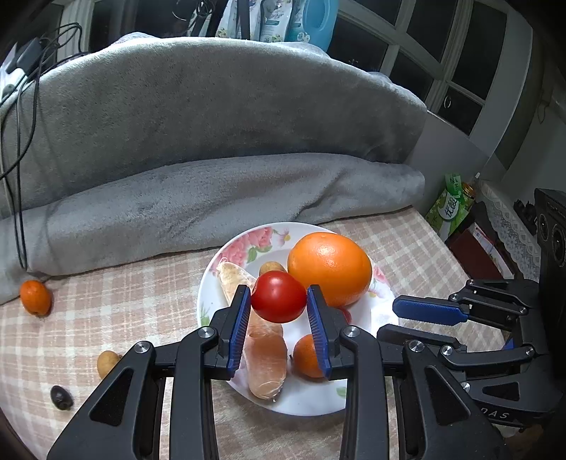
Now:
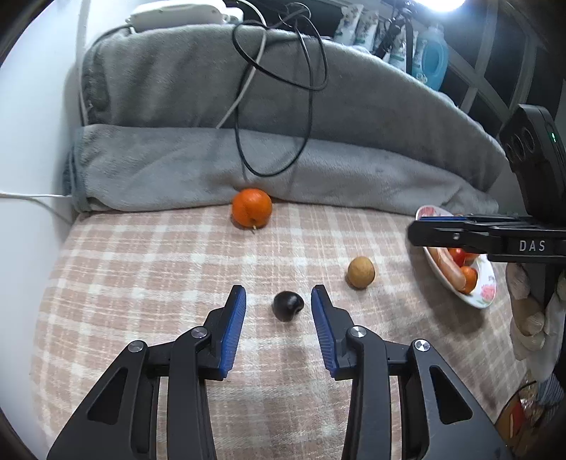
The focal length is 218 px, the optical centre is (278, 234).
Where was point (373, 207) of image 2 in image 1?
[166, 252]
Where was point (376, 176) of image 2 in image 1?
[141, 217]
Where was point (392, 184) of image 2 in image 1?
[178, 216]
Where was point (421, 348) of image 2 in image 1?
on the gripper
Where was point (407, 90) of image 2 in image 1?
[167, 62]
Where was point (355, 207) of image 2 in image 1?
[141, 259]
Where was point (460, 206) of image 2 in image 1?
[349, 199]
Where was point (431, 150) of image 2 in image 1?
[265, 132]
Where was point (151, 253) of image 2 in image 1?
out of view
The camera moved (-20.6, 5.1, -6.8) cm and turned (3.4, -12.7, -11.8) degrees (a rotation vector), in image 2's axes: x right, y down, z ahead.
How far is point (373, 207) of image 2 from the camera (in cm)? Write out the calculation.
Same point in image 1: (166, 252)
Lens distortion: too large to triangulate
Depth by eye ≈ 29.0 cm
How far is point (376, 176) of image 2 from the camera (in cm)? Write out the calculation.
Same point in image 1: (141, 217)
Lens distortion: too large to triangulate
Depth by eye ≈ 25.8 cm
